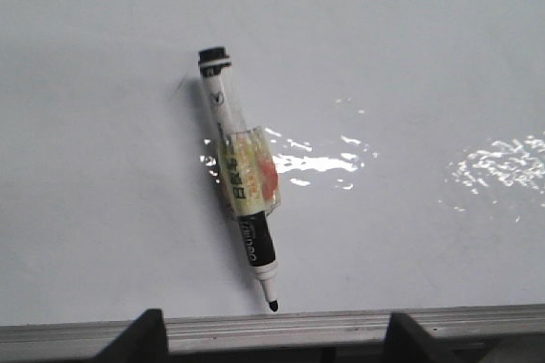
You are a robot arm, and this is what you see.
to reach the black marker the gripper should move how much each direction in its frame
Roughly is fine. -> Left 2 cm, up 1 cm and forward 12 cm.
